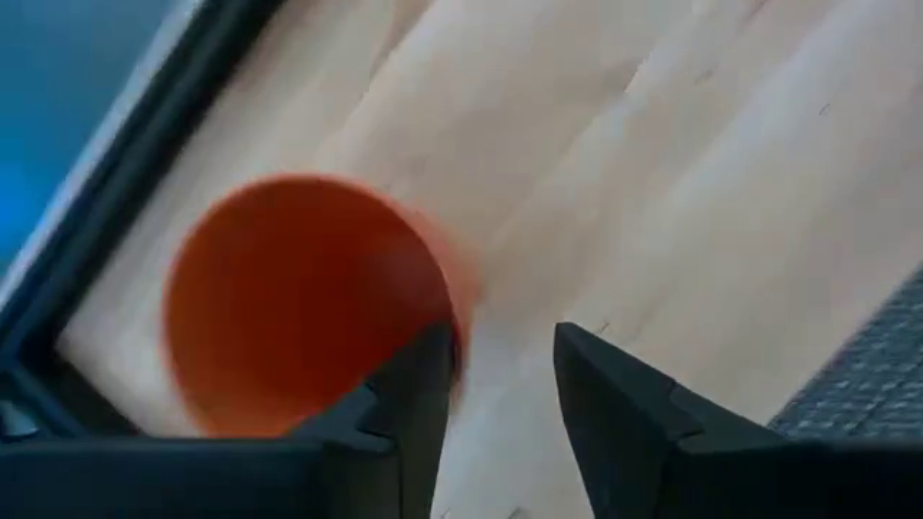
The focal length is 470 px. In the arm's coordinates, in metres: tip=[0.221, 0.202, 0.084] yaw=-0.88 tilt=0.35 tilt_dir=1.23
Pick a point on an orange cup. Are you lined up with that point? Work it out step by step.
Orange cup: at (289, 302)
Where the gripper would land: (529, 297)
Error right in the image ~ -0.071 m
Error up in the image ~ 0.005 m
Image right, in the arm's axes = (cos(yaw), sin(yaw)) = (cos(-0.88), sin(-0.88)) = (0.637, -0.771)
Image up, in the arm's axes = (-sin(yaw), cos(yaw)) = (0.771, 0.637)
Move = error right * image right + error up * image up = -0.071 * (0.637, -0.771) + 0.005 * (0.771, 0.637) = (-0.041, 0.058) m
Goal = tip + move = (0.221, 0.202) + (-0.041, 0.058) = (0.180, 0.260) m
Length of the move = sqrt((-0.041)**2 + 0.058**2) = 0.071 m
Lined up (within 0.02 m)? 0.071 >= 0.02, so no
